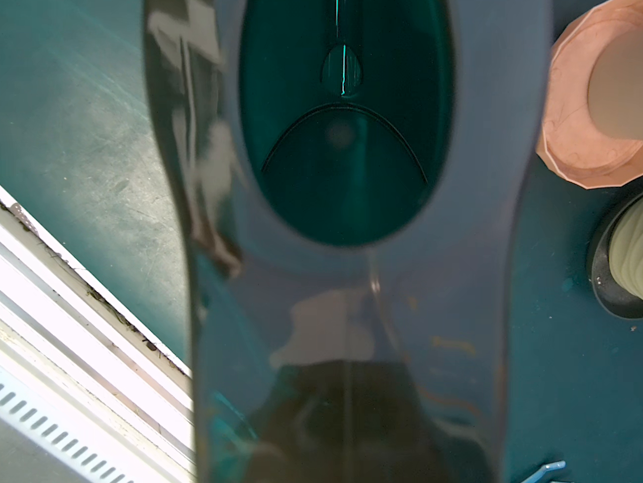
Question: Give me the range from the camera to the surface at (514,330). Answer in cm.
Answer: I'd estimate 34.4 cm.

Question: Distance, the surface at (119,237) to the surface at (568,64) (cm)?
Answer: Somewhere around 38.7 cm.

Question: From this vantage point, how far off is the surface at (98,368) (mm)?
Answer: 304 mm, roughly.

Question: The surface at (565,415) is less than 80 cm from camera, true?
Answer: Yes.

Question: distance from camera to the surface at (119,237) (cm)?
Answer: Depth: 27.1 cm.

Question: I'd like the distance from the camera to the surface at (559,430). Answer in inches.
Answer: Somewhere near 15.5 in.

